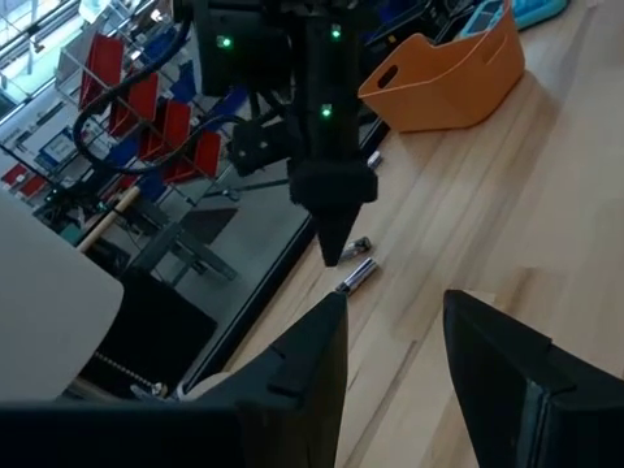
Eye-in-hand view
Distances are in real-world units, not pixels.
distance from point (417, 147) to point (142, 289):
2.08 m
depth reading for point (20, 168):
3.94 m
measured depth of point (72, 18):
4.41 m
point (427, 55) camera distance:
0.59 m
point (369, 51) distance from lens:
2.58 m
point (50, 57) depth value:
4.34 m
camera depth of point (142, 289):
2.30 m
